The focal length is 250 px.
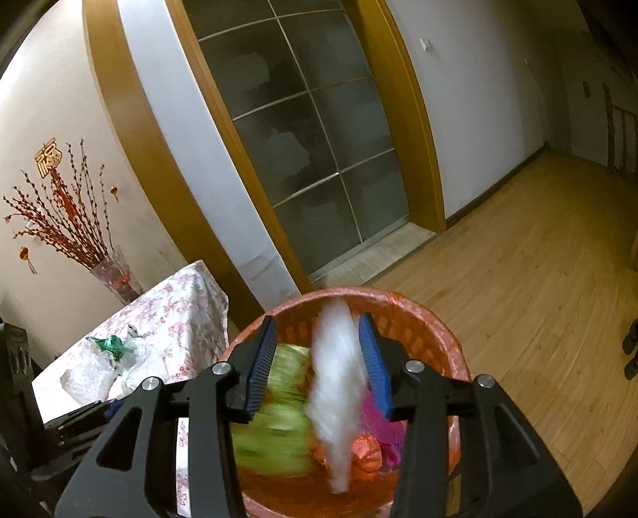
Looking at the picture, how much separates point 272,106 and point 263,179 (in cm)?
39.3

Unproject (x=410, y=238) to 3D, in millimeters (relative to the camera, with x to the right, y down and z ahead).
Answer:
(621, -142, 1584)

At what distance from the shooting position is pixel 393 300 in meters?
0.261

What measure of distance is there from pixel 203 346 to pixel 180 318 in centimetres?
7.1

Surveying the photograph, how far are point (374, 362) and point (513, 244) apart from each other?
5.252ft

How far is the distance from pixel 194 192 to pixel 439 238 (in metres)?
1.423

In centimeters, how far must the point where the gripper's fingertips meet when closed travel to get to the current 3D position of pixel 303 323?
20.4

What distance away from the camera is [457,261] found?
1.247m

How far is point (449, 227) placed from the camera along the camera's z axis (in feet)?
4.975

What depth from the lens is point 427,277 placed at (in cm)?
124.9

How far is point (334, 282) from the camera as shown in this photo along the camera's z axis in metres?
1.496

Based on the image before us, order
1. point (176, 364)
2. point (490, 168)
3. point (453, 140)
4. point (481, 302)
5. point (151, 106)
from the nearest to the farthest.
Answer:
1. point (176, 364)
2. point (151, 106)
3. point (481, 302)
4. point (453, 140)
5. point (490, 168)

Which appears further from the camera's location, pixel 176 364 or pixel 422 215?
pixel 422 215

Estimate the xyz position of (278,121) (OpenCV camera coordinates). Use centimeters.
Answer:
(-20.4, -70.2, 110.7)

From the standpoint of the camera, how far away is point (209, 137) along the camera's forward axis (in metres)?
0.770

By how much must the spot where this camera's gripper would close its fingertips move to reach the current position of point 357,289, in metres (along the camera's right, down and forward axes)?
(0.046, 0.001, 0.165)

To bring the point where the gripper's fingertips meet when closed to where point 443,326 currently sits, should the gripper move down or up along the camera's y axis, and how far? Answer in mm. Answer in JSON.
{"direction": "down", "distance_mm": 29}

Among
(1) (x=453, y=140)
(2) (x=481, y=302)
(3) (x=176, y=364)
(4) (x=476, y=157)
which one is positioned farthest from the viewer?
(4) (x=476, y=157)

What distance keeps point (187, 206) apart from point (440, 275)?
1.262 metres

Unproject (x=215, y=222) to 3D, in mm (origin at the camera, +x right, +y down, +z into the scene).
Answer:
(-408, -145, 914)

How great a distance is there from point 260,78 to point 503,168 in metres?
2.051

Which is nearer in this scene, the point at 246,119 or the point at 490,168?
the point at 246,119

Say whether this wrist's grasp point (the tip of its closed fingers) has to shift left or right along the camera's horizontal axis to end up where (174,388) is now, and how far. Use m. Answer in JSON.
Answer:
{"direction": "left", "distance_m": 0.051}

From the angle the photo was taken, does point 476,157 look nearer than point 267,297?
No

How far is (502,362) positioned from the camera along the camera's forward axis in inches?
28.21

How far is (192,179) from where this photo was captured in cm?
80.7

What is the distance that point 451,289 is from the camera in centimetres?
112.3
